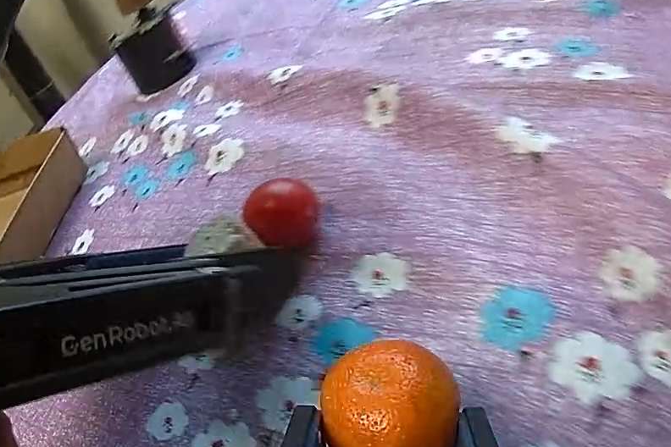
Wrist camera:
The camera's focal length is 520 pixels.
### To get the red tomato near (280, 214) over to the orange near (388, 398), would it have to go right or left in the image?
right

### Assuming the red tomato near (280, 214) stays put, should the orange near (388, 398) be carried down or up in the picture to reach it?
up

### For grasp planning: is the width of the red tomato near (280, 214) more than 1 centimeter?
Yes.

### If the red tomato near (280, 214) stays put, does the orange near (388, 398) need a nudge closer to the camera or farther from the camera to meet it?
farther

